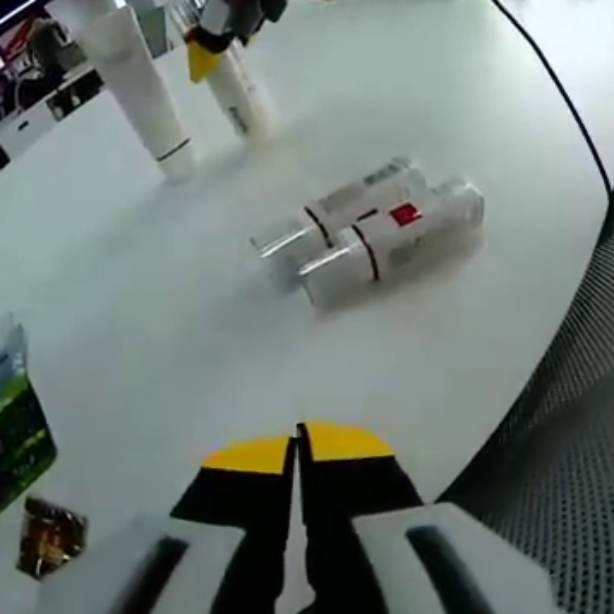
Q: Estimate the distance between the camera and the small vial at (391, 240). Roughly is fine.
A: approximately 191 millimeters
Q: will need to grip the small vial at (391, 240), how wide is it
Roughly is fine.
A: approximately 34 millimeters
